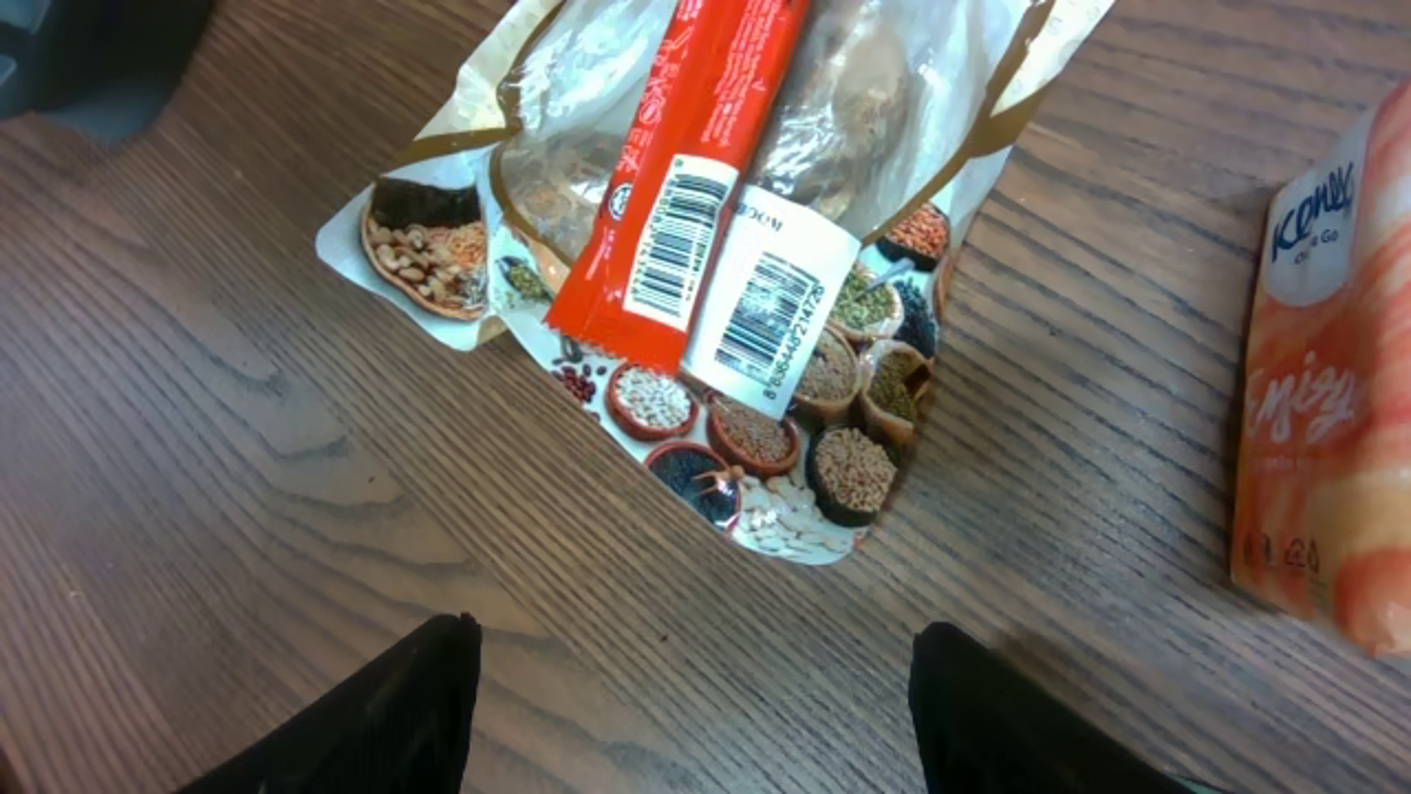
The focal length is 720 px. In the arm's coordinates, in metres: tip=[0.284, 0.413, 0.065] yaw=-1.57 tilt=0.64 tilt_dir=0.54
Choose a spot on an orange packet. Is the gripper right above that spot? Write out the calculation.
Orange packet: pixel (629, 296)
Spot straight below the gripper: (814, 583)
Error right in the picture ~ -0.029 m
Error up in the picture ~ 0.060 m
Picture right, in the arm's axes = (cos(yaw), sin(yaw)) = (cos(-1.57), sin(-1.57)) = (0.001, -1.000)
Picture up, in the arm's axes = (-sin(yaw), cos(yaw)) = (1.000, 0.001)
Move = error right * picture right + error up * picture up = -0.029 * (0.001, -1.000) + 0.060 * (1.000, 0.001) = (0.060, 0.029) m
New position = tip + move = (0.284, 0.413) + (0.060, 0.029) = (0.344, 0.442) m
Length of the move = sqrt(0.060**2 + 0.029**2) = 0.067 m
Lined up (within 0.02 m)? 0.067 >= 0.02, so no
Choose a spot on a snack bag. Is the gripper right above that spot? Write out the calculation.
Snack bag: pixel (1319, 550)
Spot straight below the gripper: (814, 583)
Error right in the picture ~ 0.079 m
Error up in the picture ~ 0.015 m
Picture right, in the arm's axes = (cos(yaw), sin(yaw)) = (cos(-1.57), sin(-1.57)) = (0.001, -1.000)
Picture up, in the arm's axes = (-sin(yaw), cos(yaw)) = (1.000, 0.001)
Move = error right * picture right + error up * picture up = 0.079 * (0.001, -1.000) + 0.015 * (1.000, 0.001) = (0.015, -0.079) m
New position = tip + move = (0.284, 0.413) + (0.015, -0.079) = (0.299, 0.334) m
Length of the move = sqrt(0.015**2 + (-0.079)**2) = 0.080 m
Lined up (within 0.02 m)? 0.080 >= 0.02, so no
